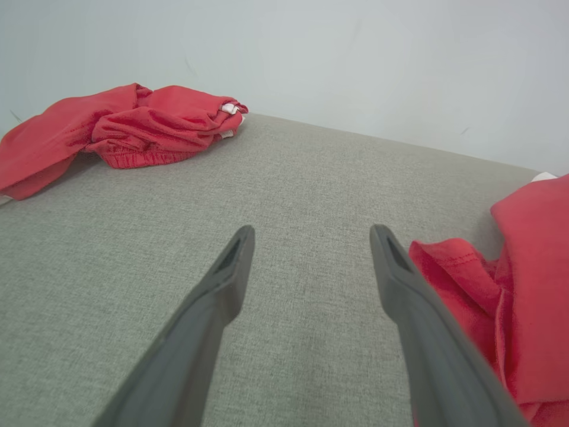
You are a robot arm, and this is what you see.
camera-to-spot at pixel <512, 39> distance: 48.5 centimeters
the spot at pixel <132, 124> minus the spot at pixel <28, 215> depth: 4.2 centimeters
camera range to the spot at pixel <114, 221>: 23.3 centimeters
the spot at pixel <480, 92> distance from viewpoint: 53.9 centimeters
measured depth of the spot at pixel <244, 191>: 27.3 centimeters
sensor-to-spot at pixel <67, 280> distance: 19.1 centimeters
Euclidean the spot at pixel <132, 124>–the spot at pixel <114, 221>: 9.8 centimeters
